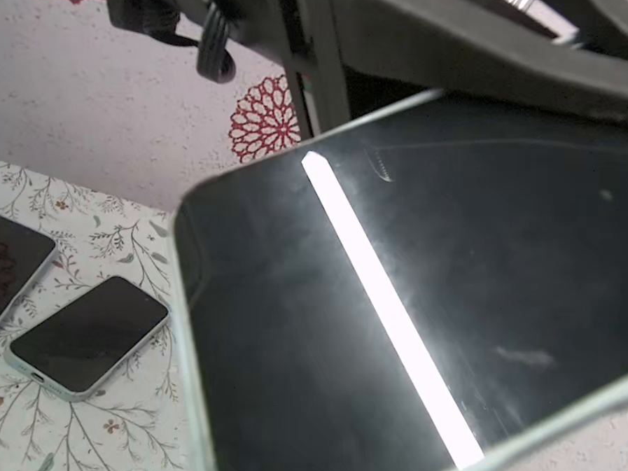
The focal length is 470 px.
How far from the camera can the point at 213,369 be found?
0.265 ft

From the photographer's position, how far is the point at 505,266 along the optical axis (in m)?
0.080

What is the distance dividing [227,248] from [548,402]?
0.063m

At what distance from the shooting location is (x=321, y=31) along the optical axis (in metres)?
0.114

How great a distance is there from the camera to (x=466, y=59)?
3.91 inches

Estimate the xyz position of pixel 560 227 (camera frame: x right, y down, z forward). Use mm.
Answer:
(47, -1, 83)

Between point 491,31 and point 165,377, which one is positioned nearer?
point 491,31

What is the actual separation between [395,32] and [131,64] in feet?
2.091

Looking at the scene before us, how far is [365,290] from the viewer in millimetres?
83

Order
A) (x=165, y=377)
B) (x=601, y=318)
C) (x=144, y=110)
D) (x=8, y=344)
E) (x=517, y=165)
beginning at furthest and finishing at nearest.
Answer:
(x=144, y=110) → (x=165, y=377) → (x=8, y=344) → (x=517, y=165) → (x=601, y=318)

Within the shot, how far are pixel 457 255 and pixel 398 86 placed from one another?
0.055 meters

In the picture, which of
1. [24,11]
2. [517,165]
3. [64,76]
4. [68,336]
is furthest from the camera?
[64,76]

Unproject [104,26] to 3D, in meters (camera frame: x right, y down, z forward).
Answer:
(-0.247, -0.239, 0.630)

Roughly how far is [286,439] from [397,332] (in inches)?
0.91

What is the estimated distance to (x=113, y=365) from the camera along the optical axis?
18.08 inches

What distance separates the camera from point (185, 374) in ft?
0.270

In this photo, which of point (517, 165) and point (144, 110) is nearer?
point (517, 165)

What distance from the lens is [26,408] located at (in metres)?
0.402

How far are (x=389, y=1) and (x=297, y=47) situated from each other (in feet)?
0.123

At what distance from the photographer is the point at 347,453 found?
0.069 meters

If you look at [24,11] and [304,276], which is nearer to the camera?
[304,276]

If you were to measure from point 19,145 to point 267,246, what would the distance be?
2.283 feet

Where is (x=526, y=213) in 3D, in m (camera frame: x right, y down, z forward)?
(0.042, -0.004, 0.086)
